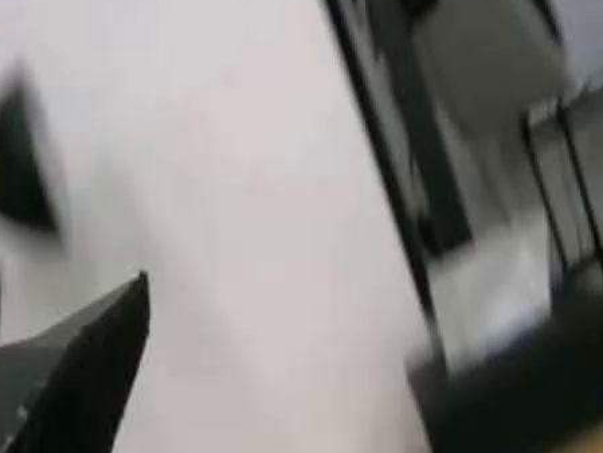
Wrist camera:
Question: What's nearer the camera in this picture, the spot at pixel (547, 30) or the spot at pixel (442, 324)?
Answer: the spot at pixel (442, 324)

Question: is the spot at pixel (163, 124) behind the spot at pixel (559, 211) depth-wise
Answer: no

Question: Work out how far the spot at pixel (237, 89) is from the camera's viewpoint. Roughly is fine. Say it as you would aloud.
Answer: seven hundred forty-one millimetres

Question: The spot at pixel (254, 74) is how far from the camera? Roughly is fine. Say it as you would aloud.
Answer: seven hundred forty millimetres

Question: distance the spot at pixel (547, 30) and the spot at pixel (164, 20)
Roughly is fine. Say it as you would aloud.
Answer: one thousand two hundred sixty-four millimetres

Question: What is the depth value of the spot at pixel (164, 20)? Roughly is fine. Say it as you would aloud.
Answer: seven hundred thirty-eight millimetres

